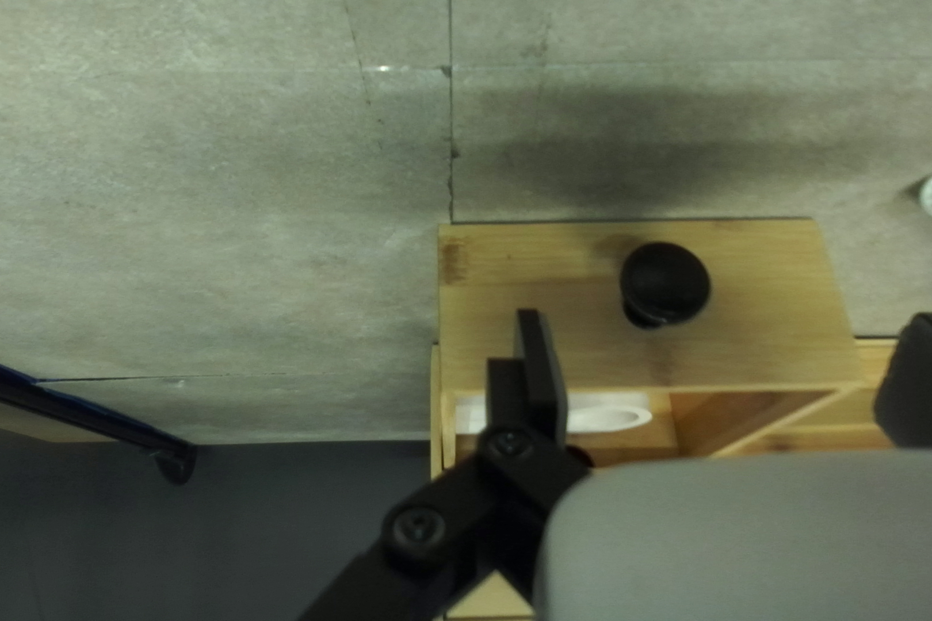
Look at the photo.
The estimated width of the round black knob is 3.0 cm.
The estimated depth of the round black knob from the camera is 20.6 cm.
